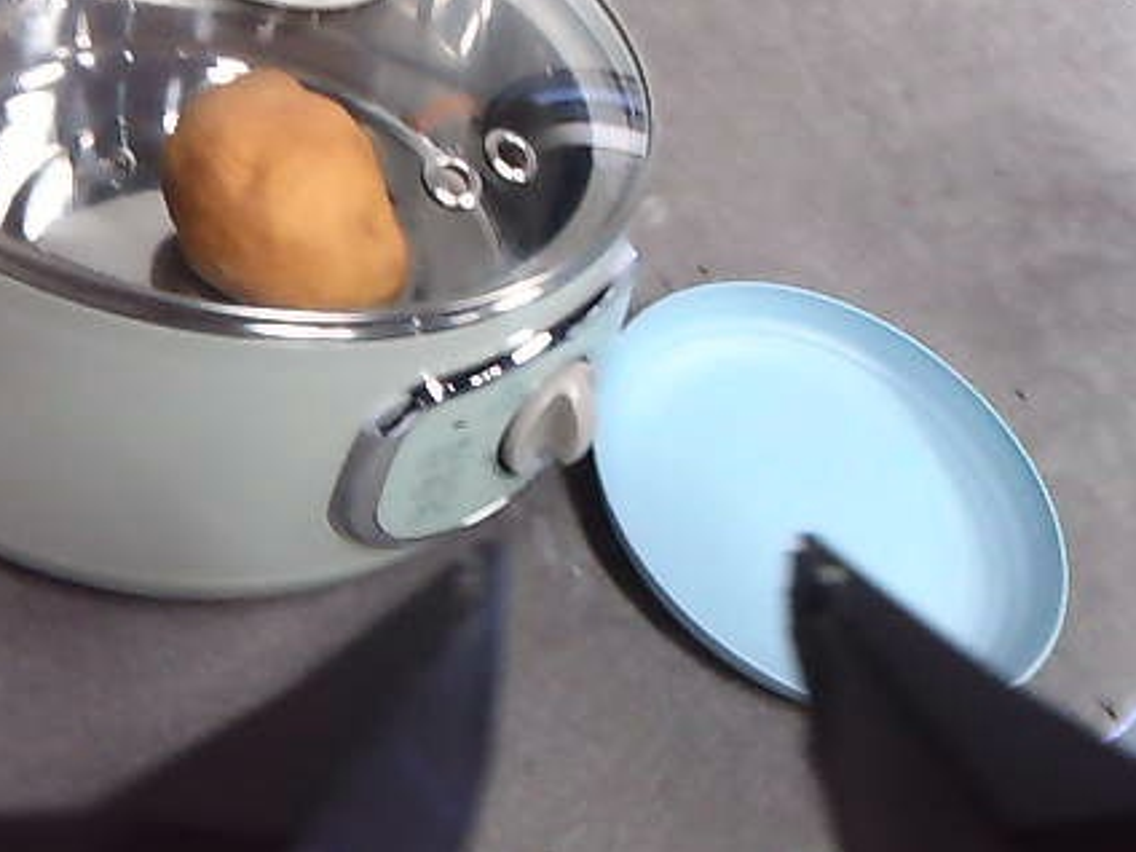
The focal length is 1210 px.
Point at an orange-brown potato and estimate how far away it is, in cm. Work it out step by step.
Pixel: (274, 183)
Edges: (177, 237), (379, 166)
Span in pixels = sqrt((379 - 177)**2 + (237 - 166)**2) = 214 px
Actual span ~ 6.3 cm
Distance = focal length * actual span / span in pixels = 1210 * 6.3 / 214 = 35.6 cm
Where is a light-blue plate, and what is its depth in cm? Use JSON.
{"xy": [770, 416], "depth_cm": 50.3}
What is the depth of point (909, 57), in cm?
77.3
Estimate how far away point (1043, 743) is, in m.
0.087
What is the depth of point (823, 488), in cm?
48.7
